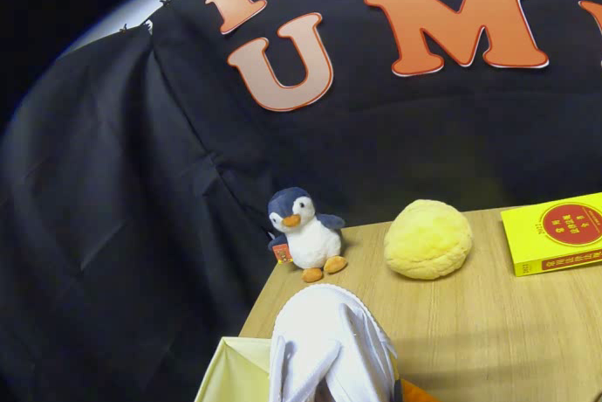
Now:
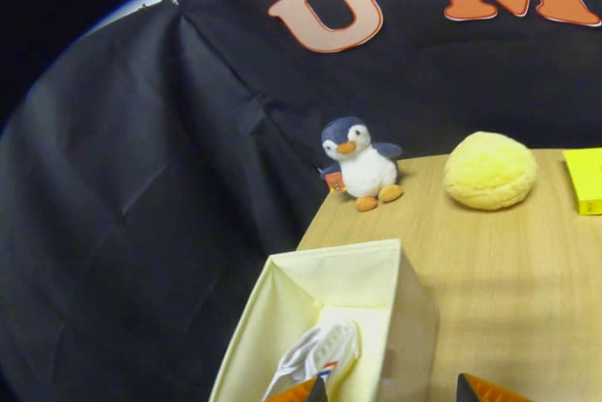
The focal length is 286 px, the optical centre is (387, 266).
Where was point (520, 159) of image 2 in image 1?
[454, 230]
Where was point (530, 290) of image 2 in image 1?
[468, 355]
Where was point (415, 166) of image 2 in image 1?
[360, 235]
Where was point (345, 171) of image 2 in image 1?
[292, 243]
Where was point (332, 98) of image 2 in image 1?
[284, 158]
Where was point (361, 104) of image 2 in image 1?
[310, 166]
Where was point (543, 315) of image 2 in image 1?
[482, 376]
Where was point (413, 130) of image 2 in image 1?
[359, 195]
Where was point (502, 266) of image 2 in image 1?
[440, 333]
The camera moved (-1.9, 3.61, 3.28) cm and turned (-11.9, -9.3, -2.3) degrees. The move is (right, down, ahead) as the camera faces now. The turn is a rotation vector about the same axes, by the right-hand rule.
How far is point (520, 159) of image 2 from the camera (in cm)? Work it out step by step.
Match in image 1: (454, 230)
Lens distortion: too large to triangulate
Depth ≈ 40.2 cm
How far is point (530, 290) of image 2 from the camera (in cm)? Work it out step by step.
Match in image 1: (468, 355)
Lens distortion: too large to triangulate
Depth ≈ 37.2 cm
